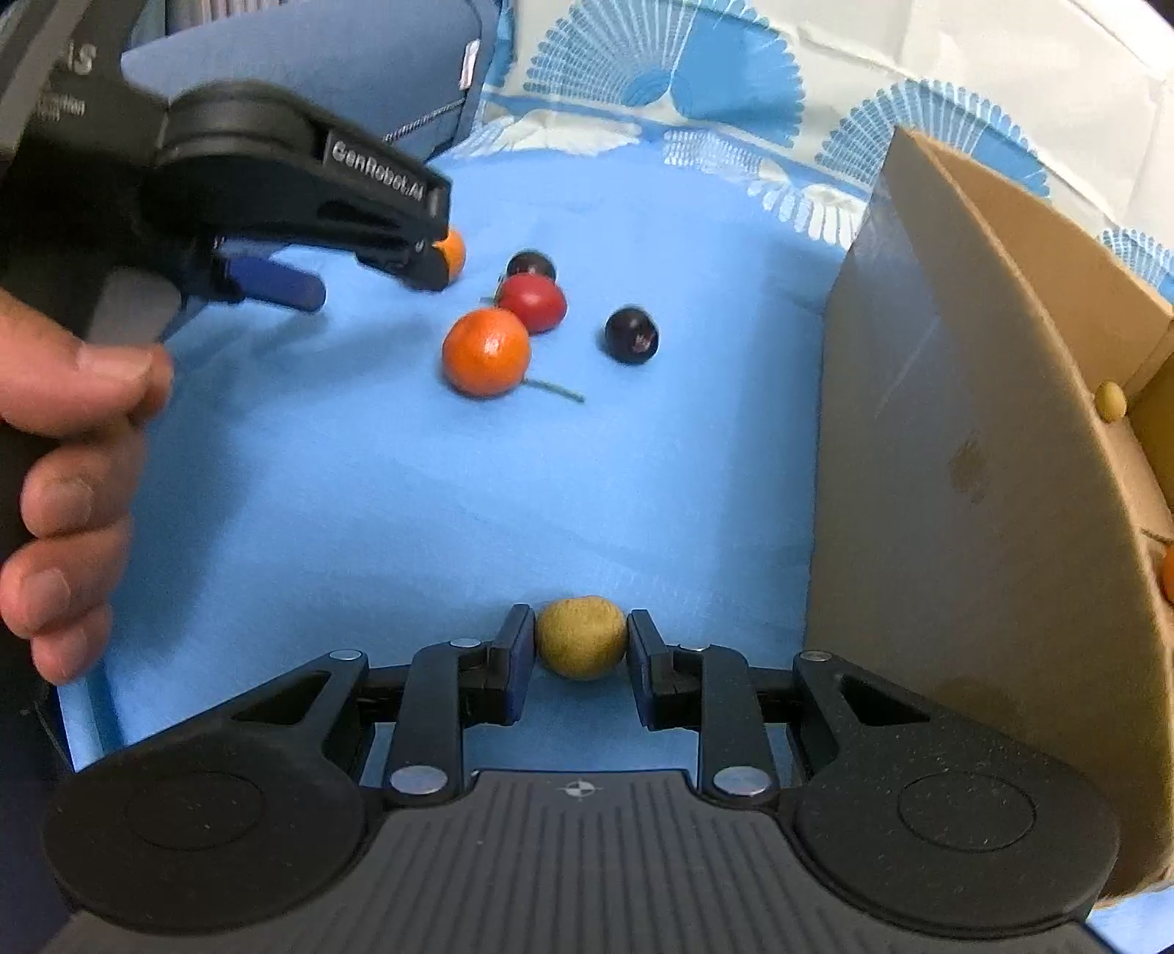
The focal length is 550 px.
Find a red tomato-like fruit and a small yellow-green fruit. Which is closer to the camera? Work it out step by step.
Red tomato-like fruit: pixel (536, 299), depth ≈ 25.2 cm
Small yellow-green fruit: pixel (580, 634), depth ≈ 13.2 cm
Comparison: 13.2 < 25.2
Closer to the camera: small yellow-green fruit
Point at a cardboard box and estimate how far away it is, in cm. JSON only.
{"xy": [984, 564], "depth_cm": 9.1}
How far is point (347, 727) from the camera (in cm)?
7.3
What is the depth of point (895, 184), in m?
0.213
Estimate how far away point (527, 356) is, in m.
0.230
